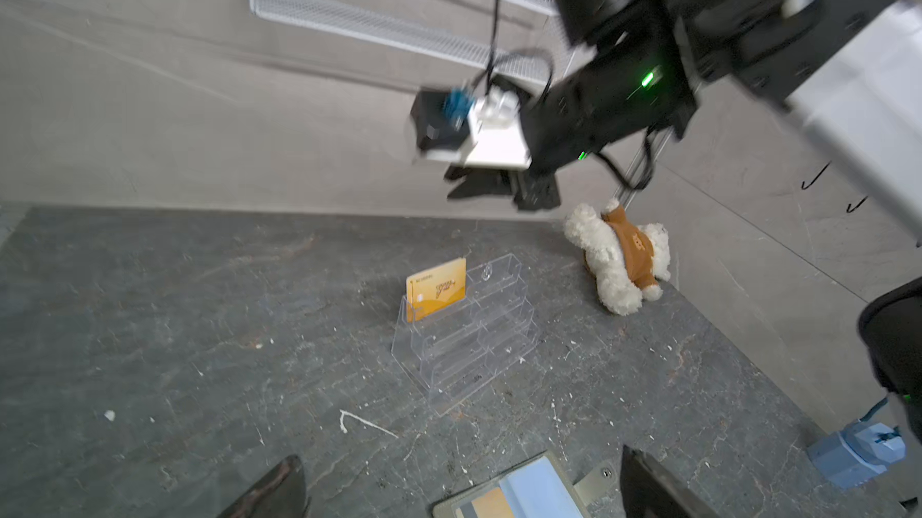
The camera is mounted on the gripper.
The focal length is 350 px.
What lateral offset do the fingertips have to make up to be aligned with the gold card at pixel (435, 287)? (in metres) 0.038 metres to the left
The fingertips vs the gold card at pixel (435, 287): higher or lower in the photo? lower
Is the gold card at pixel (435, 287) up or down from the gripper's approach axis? down
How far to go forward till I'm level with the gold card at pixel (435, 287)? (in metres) 0.312 metres
